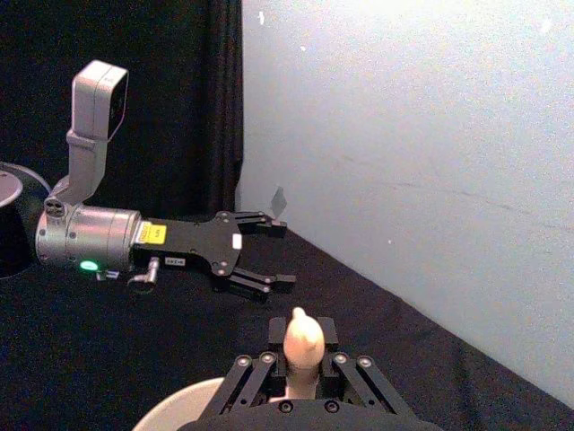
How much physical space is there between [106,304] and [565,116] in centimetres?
56.4

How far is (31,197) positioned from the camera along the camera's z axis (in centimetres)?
29.7

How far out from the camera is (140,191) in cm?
88.3

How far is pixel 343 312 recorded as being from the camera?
1.579 ft

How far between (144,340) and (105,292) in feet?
0.433

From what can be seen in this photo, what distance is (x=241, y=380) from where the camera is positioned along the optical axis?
0.122 metres

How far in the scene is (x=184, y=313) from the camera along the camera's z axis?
0.460m

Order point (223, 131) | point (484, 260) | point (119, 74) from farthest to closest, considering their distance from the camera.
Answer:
point (223, 131), point (484, 260), point (119, 74)

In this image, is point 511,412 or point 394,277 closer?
point 511,412

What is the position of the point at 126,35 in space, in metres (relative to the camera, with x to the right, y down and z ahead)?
(-0.350, -0.400, 0.777)

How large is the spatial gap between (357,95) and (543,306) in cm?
38.7

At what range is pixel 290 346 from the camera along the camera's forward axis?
0.135 m

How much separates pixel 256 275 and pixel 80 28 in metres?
0.731

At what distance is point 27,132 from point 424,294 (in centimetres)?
82.7

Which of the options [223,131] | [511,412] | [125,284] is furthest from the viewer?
[223,131]

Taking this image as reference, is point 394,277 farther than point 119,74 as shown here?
Yes

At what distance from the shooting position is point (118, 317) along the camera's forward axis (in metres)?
0.441

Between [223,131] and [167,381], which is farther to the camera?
[223,131]

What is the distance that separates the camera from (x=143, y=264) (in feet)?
1.059

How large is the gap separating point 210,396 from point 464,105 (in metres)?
0.412

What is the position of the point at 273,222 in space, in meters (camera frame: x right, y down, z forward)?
(-0.012, 0.007, 0.379)

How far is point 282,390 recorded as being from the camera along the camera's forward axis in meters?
0.131

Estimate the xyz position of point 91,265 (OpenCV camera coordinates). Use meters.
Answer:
(-0.169, 0.043, 0.308)
